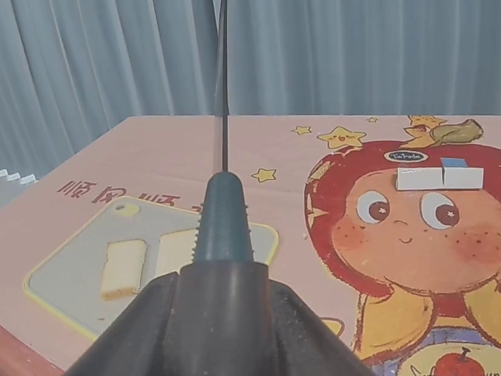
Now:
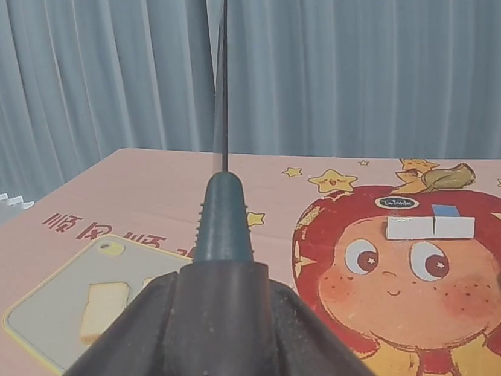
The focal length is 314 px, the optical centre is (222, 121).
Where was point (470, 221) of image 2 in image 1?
[479, 172]
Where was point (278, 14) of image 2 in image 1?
out of view
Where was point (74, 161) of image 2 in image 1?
[83, 132]
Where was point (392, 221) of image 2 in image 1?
[402, 173]
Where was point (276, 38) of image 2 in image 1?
[280, 2]
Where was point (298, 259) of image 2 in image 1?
[310, 211]
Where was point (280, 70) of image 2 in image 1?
[285, 33]
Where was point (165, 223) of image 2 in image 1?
[178, 183]
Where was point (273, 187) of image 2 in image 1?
[283, 144]
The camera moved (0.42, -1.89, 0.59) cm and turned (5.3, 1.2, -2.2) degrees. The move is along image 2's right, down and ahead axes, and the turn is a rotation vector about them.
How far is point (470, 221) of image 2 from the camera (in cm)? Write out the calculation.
Match in image 1: (479, 172)
Lens distortion: too large to triangulate
Estimated depth ≈ 32.4 cm
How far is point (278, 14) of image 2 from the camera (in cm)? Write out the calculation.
Match in image 1: out of view, so can't triangulate
Estimated depth ≈ 103.8 cm
